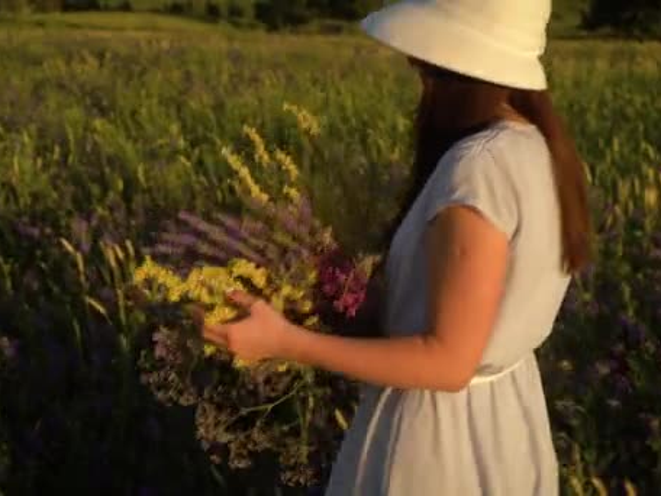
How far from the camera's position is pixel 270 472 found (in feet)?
9.89

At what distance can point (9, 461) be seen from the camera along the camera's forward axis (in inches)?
121

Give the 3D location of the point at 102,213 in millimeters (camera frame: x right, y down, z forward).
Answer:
(-808, -121, 4395)

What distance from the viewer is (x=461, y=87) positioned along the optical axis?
5.72 ft

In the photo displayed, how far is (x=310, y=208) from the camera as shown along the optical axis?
1918 millimetres

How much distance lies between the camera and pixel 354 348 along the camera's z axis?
169 centimetres

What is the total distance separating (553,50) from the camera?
59.4 feet

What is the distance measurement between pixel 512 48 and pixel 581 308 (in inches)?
71.3

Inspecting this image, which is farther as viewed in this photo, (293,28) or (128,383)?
(293,28)

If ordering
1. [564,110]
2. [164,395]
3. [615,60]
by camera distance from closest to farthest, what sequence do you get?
[164,395] < [564,110] < [615,60]

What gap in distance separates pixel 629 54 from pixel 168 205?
29.7ft

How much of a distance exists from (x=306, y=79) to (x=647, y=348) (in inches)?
231

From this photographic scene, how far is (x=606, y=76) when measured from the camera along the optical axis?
896 cm

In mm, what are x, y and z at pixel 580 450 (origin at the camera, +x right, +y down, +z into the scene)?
(595, 481, 2941)

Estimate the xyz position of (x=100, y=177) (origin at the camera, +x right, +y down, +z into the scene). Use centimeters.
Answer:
(-99, -30, 536)

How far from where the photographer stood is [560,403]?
8.85 ft

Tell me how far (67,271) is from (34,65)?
6.68m

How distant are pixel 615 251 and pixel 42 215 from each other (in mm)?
2212

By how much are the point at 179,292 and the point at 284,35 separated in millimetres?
25877

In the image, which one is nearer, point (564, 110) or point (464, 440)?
point (464, 440)

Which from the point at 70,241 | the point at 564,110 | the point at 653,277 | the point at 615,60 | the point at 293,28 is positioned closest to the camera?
the point at 653,277

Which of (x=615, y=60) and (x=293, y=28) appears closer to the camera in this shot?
(x=615, y=60)

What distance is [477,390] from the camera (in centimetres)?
186
